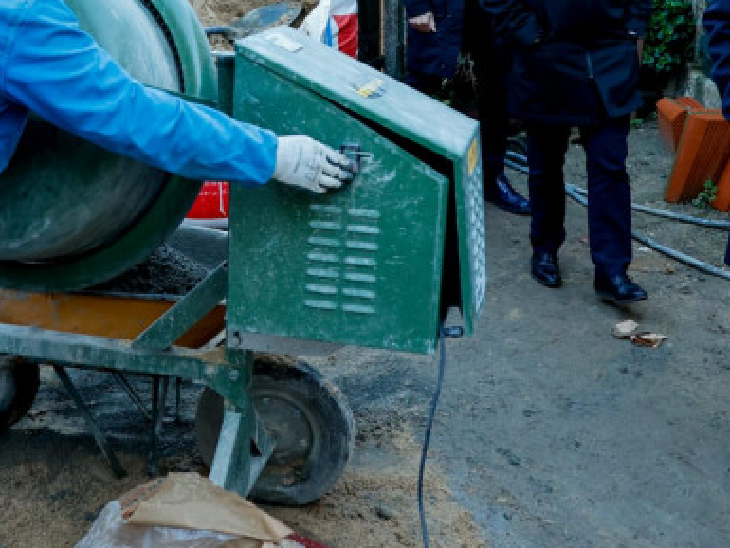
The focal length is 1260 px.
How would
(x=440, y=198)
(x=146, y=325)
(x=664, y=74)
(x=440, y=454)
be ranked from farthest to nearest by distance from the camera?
(x=664, y=74), (x=440, y=454), (x=146, y=325), (x=440, y=198)

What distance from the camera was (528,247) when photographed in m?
5.38

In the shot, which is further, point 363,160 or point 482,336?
point 482,336

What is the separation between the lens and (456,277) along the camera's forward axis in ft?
9.06

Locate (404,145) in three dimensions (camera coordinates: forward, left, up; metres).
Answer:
(2.68, -0.09, 0.28)

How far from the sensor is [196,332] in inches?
126

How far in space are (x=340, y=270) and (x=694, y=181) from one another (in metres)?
3.66

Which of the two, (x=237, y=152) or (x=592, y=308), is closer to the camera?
(x=237, y=152)

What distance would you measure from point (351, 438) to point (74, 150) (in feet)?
3.65

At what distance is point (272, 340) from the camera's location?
2.85 meters

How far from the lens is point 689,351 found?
4.37 metres

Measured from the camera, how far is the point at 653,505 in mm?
3396

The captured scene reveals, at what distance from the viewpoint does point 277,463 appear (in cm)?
331

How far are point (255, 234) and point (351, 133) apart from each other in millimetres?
314

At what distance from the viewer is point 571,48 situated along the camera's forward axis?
4.63m

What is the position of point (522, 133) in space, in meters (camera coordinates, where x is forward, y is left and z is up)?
(7.18, -0.90, 0.80)

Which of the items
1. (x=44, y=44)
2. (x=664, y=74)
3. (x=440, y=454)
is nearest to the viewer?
(x=44, y=44)

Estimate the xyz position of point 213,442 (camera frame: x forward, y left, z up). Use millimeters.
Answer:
(3315, 395, -437)

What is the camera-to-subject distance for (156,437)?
11.0ft

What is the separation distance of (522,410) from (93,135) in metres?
2.05

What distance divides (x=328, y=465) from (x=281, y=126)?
1.03m

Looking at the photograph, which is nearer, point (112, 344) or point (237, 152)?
point (237, 152)

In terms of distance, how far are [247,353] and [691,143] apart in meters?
3.51
